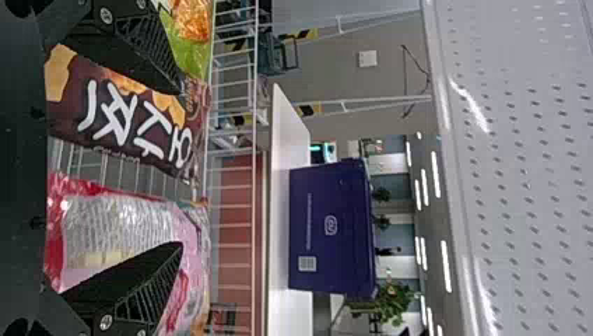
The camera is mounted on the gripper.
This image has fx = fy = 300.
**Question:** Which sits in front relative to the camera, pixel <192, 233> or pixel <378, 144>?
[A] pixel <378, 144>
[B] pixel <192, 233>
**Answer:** [B]

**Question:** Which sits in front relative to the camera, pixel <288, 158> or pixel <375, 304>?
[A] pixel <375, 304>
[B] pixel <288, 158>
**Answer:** [B]

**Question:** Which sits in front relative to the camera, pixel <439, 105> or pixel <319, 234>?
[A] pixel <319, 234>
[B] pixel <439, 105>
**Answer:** [B]

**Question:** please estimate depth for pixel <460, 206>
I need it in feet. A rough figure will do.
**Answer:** 1 foot

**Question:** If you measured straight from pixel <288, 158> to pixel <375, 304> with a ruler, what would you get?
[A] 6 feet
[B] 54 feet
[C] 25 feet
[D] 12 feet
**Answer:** [C]

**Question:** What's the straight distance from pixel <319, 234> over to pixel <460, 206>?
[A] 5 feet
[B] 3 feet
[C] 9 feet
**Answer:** [B]

